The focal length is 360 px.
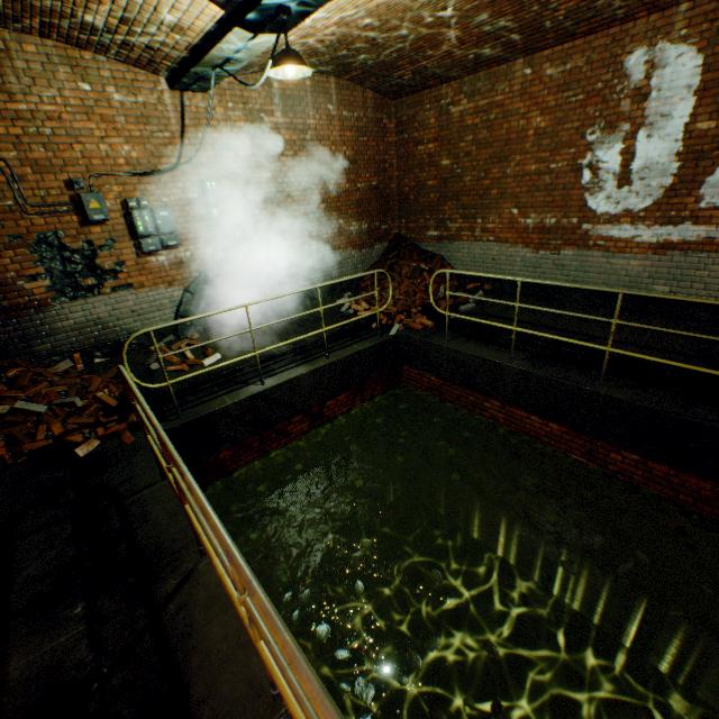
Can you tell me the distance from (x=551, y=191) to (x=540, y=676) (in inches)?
324

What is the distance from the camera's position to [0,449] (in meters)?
4.07

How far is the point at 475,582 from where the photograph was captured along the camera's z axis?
7.22m

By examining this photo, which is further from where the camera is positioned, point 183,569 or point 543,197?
point 543,197

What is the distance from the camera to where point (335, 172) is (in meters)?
7.87

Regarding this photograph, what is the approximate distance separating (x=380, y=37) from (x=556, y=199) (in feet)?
12.9

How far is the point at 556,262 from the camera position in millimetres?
6754

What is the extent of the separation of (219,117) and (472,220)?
17.1 ft

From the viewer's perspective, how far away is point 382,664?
21.1ft

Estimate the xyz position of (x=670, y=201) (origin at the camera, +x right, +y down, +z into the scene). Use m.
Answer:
(4.57, -2.32, 5.29)

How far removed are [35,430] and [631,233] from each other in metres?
9.02

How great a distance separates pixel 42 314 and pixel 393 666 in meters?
8.21

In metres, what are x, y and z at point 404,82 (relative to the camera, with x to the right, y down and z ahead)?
(0.93, -5.66, 7.35)

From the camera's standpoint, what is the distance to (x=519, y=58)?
6.13 metres

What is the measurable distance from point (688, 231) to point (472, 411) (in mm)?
4147

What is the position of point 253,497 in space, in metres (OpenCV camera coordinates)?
(-1.78, 2.31, 6.03)

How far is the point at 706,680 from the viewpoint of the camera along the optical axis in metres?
4.95

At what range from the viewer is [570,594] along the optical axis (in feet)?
20.5

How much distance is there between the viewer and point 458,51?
606 cm

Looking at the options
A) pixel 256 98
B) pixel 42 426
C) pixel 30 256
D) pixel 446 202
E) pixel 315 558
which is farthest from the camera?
pixel 446 202

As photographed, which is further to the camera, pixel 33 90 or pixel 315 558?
pixel 315 558

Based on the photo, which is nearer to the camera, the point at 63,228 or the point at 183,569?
the point at 183,569

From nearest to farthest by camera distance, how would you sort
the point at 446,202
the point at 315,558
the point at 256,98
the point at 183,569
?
the point at 183,569
the point at 256,98
the point at 315,558
the point at 446,202
